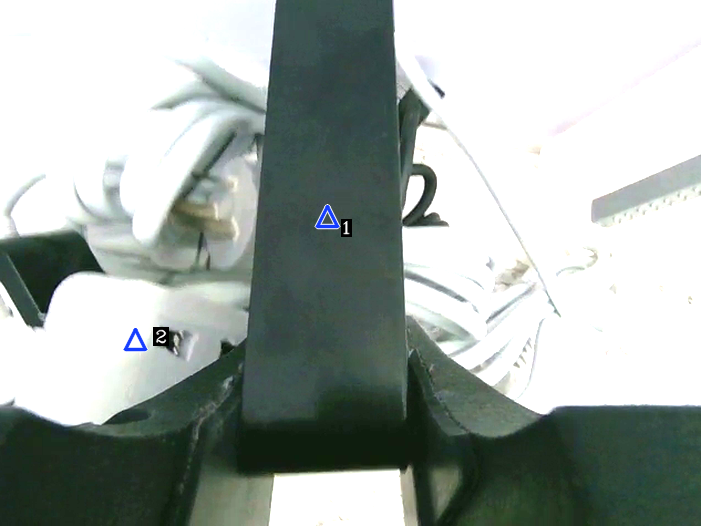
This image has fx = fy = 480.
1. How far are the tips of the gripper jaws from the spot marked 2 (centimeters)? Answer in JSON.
{"value_cm": 5.8}
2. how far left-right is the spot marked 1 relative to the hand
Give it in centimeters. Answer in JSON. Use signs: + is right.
{"right_cm": -0.1}
